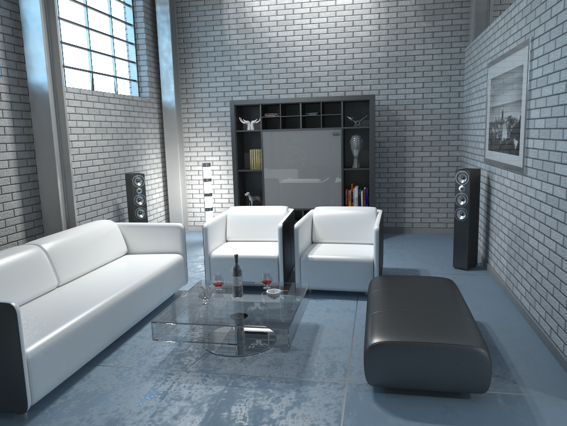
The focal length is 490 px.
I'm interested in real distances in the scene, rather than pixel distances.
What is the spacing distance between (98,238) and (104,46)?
301 centimetres

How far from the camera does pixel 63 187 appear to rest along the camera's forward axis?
15.4 ft

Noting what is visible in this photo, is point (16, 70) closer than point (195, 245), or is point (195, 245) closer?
point (16, 70)

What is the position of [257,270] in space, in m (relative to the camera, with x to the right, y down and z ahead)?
(-0.24, 0.53, 4.53)

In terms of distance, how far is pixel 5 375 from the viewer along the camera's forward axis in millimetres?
2550

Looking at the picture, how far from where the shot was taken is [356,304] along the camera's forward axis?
4202mm

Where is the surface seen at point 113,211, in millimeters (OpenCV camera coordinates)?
(-2076, -24, 6006)

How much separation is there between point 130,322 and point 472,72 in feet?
16.0

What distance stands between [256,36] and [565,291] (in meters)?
5.43

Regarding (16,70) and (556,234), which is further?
(16,70)

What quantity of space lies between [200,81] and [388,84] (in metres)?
2.72

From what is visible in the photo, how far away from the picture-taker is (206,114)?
7.34 meters

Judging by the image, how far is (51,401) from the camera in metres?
2.79

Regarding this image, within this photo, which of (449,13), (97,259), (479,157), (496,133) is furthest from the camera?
(449,13)

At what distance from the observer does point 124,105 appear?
6.26 m

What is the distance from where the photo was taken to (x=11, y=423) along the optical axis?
2.58 metres

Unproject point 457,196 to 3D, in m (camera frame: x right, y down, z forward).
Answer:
(1.79, -0.17, 5.06)

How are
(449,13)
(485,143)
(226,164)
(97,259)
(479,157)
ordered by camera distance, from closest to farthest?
(97,259), (485,143), (479,157), (449,13), (226,164)

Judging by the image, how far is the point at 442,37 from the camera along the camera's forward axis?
21.5ft

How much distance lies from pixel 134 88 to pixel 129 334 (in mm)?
4266

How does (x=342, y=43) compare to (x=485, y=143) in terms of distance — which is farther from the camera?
(x=342, y=43)

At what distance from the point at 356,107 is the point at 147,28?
312 centimetres

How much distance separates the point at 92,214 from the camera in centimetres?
555
